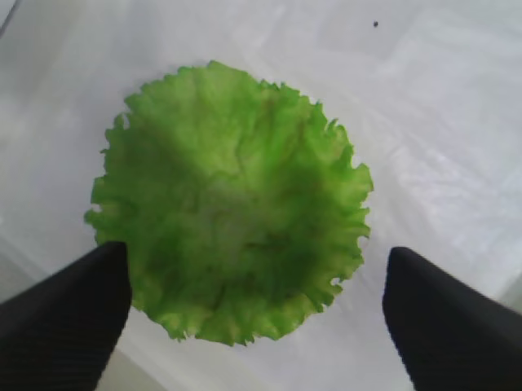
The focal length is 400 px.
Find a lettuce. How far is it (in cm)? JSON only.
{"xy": [231, 191], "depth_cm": 16.4}
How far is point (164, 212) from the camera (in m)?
0.169
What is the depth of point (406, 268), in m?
0.106
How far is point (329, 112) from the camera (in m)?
0.171
